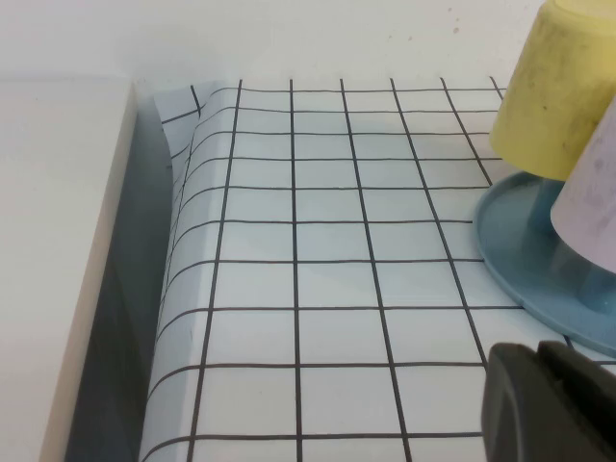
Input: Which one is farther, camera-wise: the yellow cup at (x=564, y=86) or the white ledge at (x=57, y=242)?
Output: The white ledge.
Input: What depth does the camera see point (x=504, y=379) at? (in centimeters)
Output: 10.1 cm.
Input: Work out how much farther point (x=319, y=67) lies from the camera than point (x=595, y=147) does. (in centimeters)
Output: 27.2 cm.
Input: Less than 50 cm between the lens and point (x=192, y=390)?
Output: Yes.
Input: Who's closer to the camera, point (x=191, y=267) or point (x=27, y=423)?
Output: Point (x=27, y=423).
